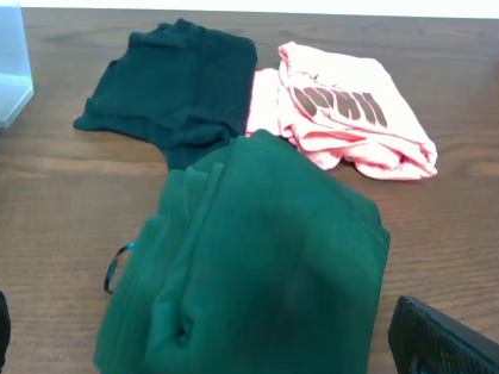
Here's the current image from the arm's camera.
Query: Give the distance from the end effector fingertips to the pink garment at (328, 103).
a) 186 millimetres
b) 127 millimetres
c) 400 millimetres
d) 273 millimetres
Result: d
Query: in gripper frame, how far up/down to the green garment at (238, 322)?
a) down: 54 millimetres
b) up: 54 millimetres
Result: a
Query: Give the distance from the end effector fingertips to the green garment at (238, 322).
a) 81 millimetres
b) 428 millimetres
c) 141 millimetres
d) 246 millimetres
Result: a
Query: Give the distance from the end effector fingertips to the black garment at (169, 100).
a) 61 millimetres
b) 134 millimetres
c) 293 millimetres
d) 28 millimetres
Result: c
